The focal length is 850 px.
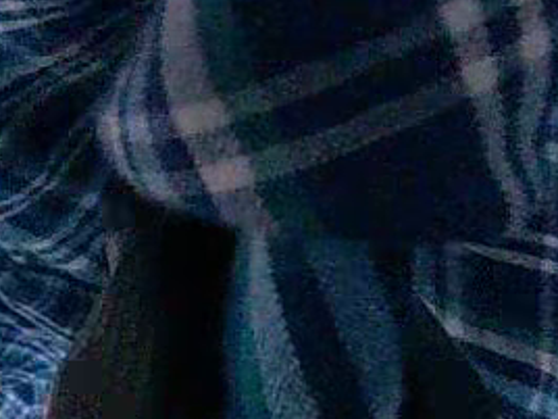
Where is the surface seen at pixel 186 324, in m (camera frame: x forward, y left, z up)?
(0.066, 0.007, -0.009)

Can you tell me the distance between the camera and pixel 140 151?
0.206ft

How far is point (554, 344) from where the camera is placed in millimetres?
106

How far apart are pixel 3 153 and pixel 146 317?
0.044 metres

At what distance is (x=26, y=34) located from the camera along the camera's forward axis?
0.080 metres

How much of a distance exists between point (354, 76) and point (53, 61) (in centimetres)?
3.8

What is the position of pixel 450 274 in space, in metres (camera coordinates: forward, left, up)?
(0.106, -0.020, -0.008)

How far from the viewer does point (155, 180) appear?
0.211ft

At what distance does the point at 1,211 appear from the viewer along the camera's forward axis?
10.8cm

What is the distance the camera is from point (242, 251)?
6.3 centimetres

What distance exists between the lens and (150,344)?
63 mm

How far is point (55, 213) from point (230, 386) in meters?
0.055

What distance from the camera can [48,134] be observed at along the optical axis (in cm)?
9.6

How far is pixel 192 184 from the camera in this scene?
0.062m

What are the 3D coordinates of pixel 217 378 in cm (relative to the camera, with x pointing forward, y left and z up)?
(6.4, 0.5, -1.2)
